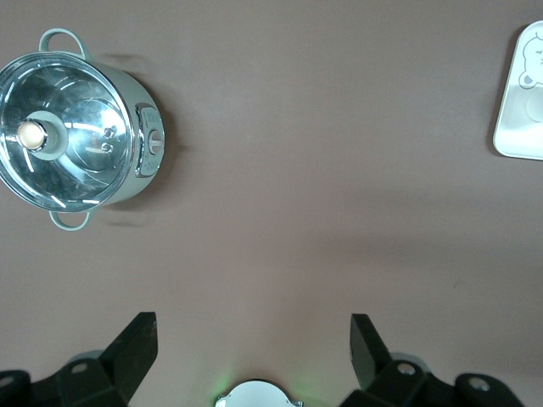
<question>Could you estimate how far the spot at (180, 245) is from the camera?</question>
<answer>Depth: 66.6 centimetres.</answer>
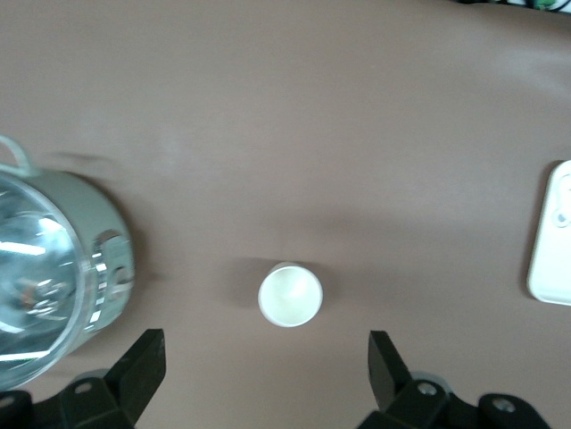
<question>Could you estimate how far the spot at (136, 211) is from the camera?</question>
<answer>Depth: 49.5 centimetres.</answer>
